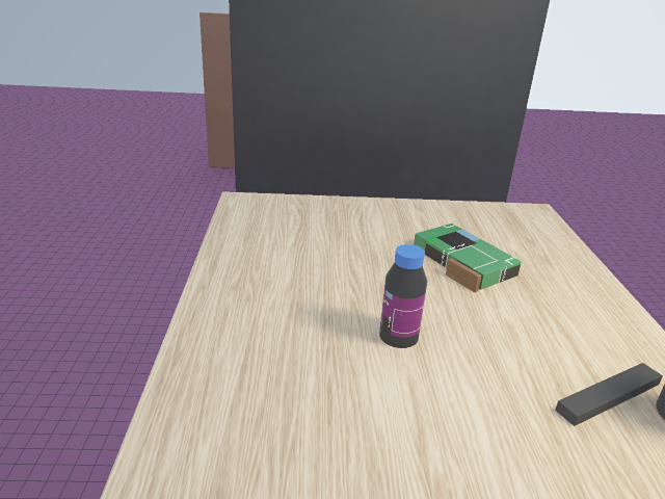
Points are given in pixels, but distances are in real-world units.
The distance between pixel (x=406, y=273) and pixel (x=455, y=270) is 7.2 inches.
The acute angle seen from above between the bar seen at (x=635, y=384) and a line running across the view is 29 degrees.
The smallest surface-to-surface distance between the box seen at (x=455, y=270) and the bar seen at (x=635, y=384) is 7.6 inches.
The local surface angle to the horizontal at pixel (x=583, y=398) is 0 degrees.
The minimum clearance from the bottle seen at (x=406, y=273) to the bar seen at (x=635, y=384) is 6.0 inches.
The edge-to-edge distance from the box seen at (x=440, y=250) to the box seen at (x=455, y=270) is 0.2 inches.
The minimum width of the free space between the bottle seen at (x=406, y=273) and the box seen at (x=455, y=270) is 4.8 inches.
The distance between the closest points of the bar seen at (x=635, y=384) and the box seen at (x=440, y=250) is 7.7 inches.
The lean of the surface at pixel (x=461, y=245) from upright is 90 degrees.
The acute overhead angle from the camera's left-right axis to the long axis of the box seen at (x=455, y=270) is 54 degrees.
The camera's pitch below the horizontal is 28 degrees.
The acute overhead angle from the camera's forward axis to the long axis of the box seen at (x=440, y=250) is 35 degrees.
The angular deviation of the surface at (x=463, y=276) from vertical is 1 degree.
